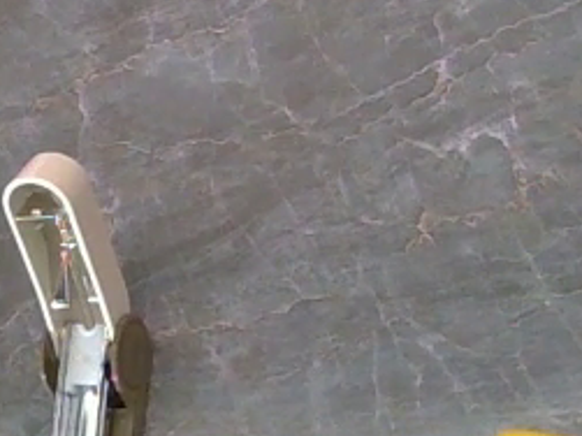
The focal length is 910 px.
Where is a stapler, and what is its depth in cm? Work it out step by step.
Position in the image: (96, 344)
Endpoints: (42, 350), (148, 336)
Apparent size = √((148 - 42)² + (350 - 336)²) = 107 px
True size ≈ 3.3 cm
Depth = focal length × true size / apparent size = 910 × 3.3 / 107 = 28.1 cm
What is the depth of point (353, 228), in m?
0.289
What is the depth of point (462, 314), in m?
0.263
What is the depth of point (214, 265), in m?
0.301
